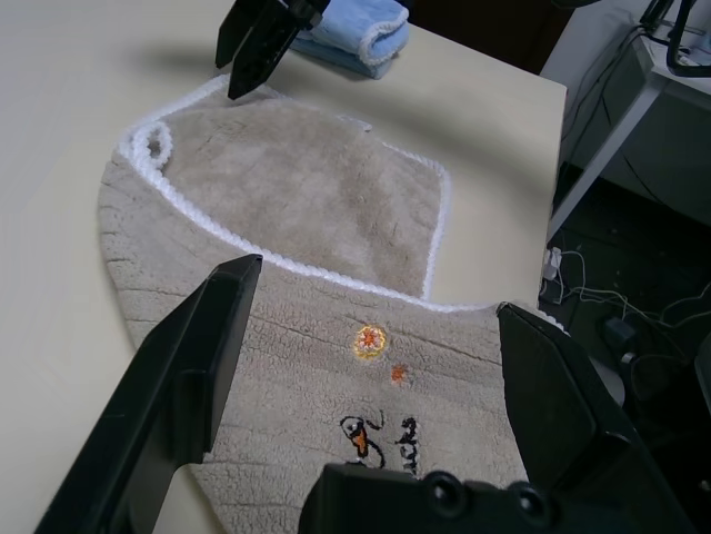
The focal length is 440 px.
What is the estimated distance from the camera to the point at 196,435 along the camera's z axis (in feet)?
0.273

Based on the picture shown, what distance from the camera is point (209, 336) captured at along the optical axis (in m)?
0.084

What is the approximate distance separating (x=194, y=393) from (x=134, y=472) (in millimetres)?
18

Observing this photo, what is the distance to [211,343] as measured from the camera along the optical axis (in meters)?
0.083

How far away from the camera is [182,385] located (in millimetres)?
77

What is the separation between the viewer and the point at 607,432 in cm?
7.8

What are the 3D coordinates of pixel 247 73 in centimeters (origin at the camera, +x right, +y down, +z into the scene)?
(-9.0, -16.2, 36.3)

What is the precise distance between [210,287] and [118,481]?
0.149ft

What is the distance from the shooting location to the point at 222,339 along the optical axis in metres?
0.085

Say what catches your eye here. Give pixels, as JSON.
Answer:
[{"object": "folded light blue towel", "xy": [356, 28]}]

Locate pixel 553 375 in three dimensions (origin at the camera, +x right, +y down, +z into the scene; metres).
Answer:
(0.043, 0.023, 0.095)

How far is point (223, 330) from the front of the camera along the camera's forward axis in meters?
0.086

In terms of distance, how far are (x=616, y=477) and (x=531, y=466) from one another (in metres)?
0.020

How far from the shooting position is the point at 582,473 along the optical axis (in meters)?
0.084
